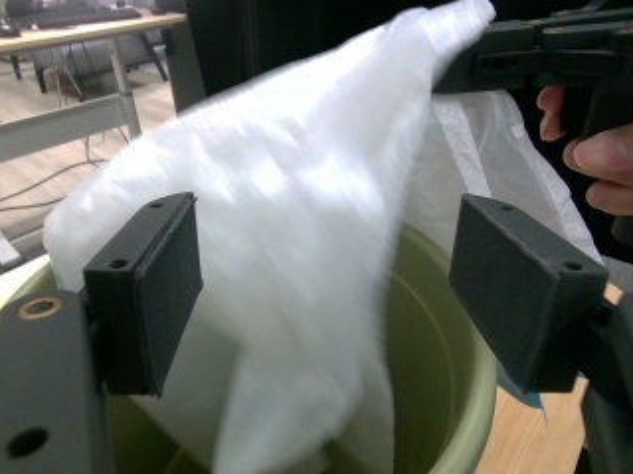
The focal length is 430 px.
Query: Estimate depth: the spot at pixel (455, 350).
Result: 0.19 meters
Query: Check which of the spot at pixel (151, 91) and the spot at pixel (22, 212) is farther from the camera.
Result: The spot at pixel (151, 91)
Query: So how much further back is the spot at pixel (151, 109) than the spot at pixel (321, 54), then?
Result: 1.38 meters
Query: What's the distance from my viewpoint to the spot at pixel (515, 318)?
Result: 0.09 meters
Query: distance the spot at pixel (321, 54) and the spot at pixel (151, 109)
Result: 1.83 meters
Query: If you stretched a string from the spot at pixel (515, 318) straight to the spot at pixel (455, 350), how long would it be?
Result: 0.12 meters
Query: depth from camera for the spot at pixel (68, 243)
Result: 0.17 meters
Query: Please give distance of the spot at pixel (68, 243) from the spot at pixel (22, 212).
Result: 2.05 meters
